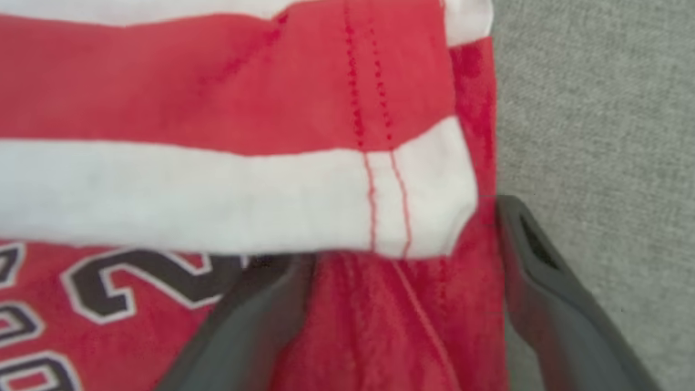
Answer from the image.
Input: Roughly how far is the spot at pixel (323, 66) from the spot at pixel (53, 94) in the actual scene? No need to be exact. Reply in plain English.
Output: Approximately 0.05 metres.
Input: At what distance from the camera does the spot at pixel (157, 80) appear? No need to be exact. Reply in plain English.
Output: 0.08 metres, roughly.
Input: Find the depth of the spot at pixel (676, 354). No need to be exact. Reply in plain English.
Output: It's about 0.08 metres away.
